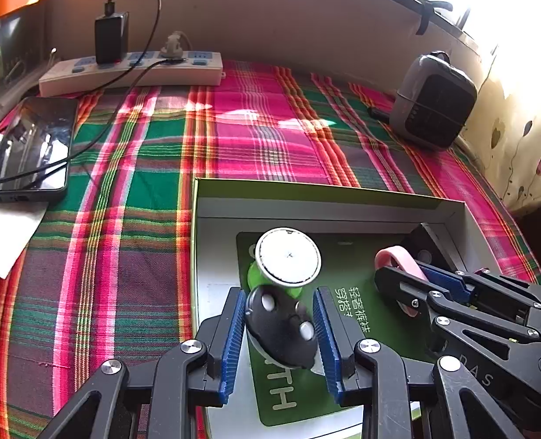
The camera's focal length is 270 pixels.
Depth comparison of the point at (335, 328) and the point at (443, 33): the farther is the point at (443, 33).
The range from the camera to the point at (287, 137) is 10.4 in.
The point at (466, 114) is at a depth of 11.5 in.
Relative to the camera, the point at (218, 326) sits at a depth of 3.4 in.
